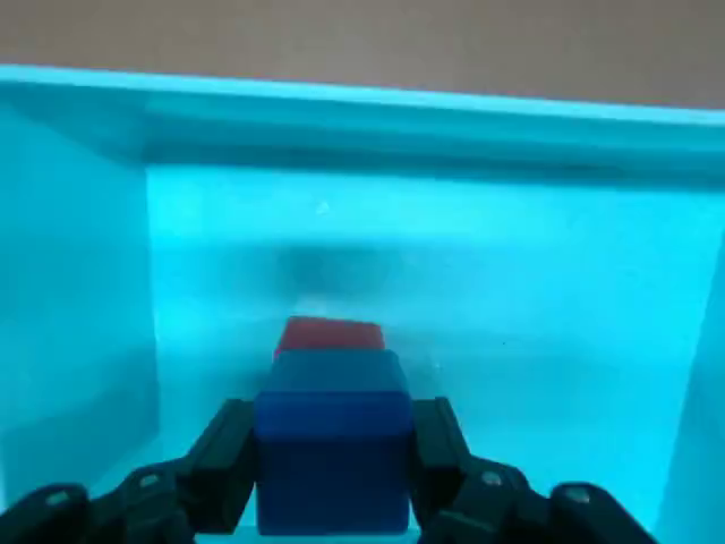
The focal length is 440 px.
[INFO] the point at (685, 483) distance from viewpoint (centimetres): 24.6
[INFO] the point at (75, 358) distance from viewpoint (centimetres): 17.3
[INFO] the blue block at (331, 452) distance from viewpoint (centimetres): 12.4
